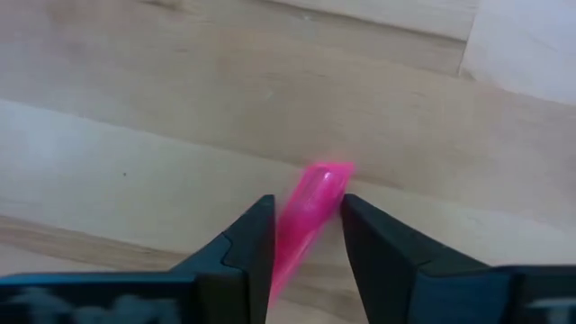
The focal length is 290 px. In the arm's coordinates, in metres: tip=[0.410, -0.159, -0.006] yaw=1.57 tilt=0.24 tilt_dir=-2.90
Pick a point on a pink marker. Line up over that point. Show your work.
Pink marker: pixel (315, 201)
Where the gripper would land: (314, 209)
Gap right in the picture ≈ 0.001 m
Gap up in the picture ≈ 0.003 m
Picture right, in the arm's axes = (cos(yaw), sin(yaw)) = (cos(1.57), sin(1.57)) = (0.001, 1.000)
Picture up, in the arm's axes = (-sin(yaw), cos(yaw)) = (-1.000, 0.001)
Move = gap right × picture right + gap up × picture up = 0.001 × (0.001, 1.000) + 0.003 × (-1.000, 0.001) = (-0.003, 0.001) m
New position = tip + move = (0.410, -0.159) + (-0.003, 0.001) = (0.407, -0.158) m
Length of the move = √((-0.003)² + 0.001²) = 0.003 m
Lined up before moving (within 0.02 m)? 0.003 < 0.02, so yes
